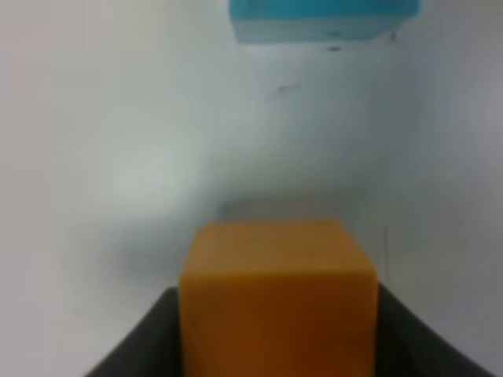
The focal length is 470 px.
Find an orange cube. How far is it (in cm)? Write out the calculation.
Location: (278, 296)
Opposite edges: (180, 298), (377, 298)
Size in pixels = 377 − 180 = 197 px
Physical size ≈ 4.0 cm
Distance from the camera = focal length × physical size / size in pixels = 470 × 4.0 / 197 = 9.5 cm
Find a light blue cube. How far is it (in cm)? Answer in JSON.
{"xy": [261, 21], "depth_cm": 10.9}
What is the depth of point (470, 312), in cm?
14.7
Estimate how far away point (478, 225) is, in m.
0.143
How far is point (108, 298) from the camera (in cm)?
15.0
